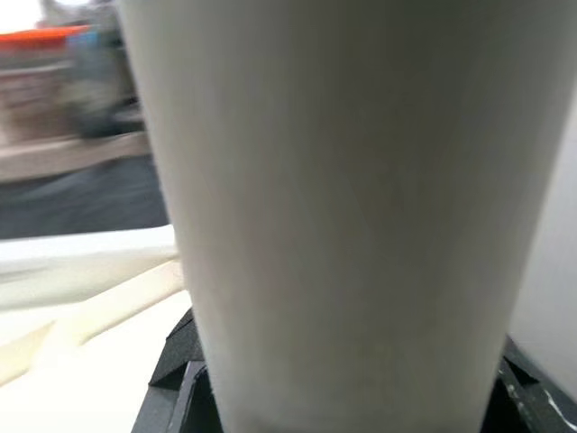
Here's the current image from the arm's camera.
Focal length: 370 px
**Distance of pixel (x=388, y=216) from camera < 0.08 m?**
yes

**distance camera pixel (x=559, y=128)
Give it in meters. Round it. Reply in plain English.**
The estimated depth of pixel (x=559, y=128) from the camera is 0.04 m.

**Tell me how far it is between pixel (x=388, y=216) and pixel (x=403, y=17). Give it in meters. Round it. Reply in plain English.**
As the crow flies, pixel (x=388, y=216) to pixel (x=403, y=17) is 0.02 m.

